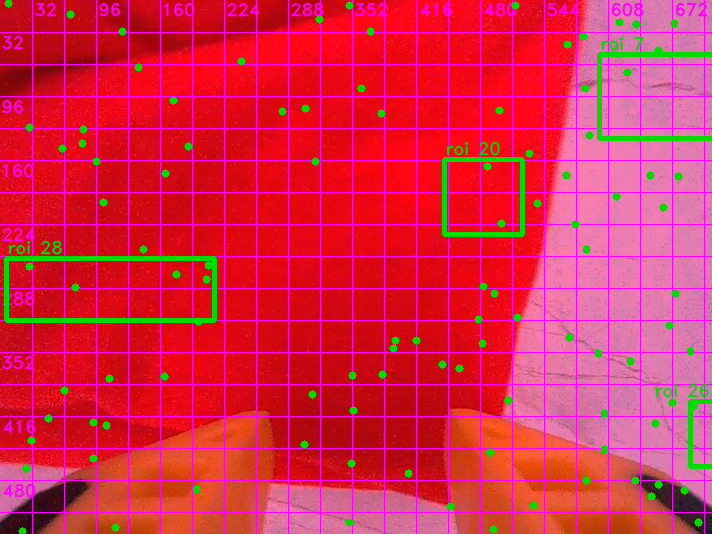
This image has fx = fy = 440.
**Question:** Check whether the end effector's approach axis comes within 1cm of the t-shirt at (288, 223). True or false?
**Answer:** False.

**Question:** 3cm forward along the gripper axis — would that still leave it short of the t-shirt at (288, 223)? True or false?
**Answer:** True.

